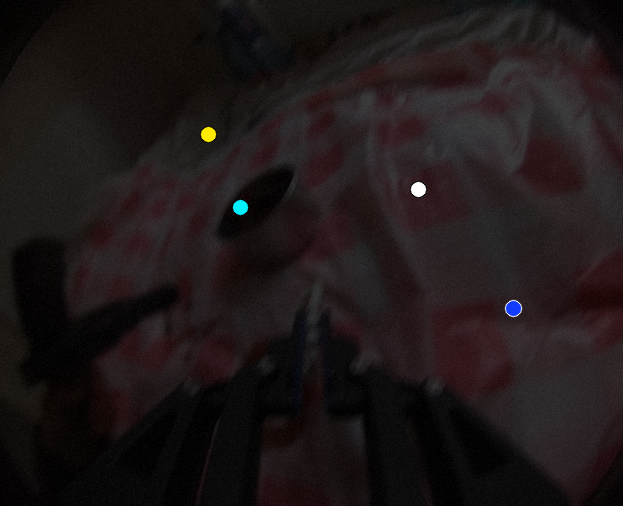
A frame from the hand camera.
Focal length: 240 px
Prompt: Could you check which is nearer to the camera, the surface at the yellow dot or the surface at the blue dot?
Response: The surface at the blue dot

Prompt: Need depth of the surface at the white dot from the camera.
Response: 16.3 centimeters

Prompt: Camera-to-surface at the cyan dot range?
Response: 24.0 centimeters

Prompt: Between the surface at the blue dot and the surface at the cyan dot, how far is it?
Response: 25.0 centimeters

